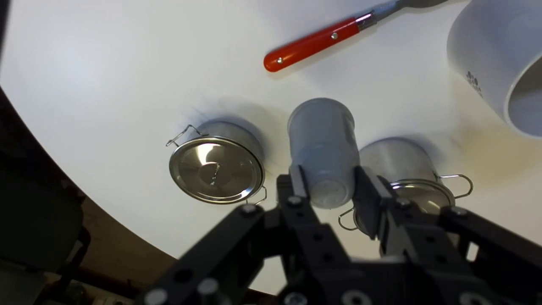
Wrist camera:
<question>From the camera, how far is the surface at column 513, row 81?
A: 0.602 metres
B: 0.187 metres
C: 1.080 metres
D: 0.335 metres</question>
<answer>B</answer>
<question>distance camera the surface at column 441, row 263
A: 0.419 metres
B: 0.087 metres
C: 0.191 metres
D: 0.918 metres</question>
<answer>B</answer>
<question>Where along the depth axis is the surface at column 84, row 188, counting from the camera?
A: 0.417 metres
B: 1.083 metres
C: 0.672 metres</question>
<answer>A</answer>
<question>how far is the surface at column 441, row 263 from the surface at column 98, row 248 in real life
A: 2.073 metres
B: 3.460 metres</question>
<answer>A</answer>
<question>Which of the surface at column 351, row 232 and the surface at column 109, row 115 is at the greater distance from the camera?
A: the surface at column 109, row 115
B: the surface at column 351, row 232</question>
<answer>B</answer>
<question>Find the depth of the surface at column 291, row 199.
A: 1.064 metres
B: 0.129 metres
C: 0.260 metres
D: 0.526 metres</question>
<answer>B</answer>
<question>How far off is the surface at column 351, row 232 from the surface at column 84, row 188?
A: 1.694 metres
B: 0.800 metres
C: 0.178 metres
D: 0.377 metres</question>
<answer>D</answer>
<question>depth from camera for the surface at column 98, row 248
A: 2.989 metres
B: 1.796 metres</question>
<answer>B</answer>
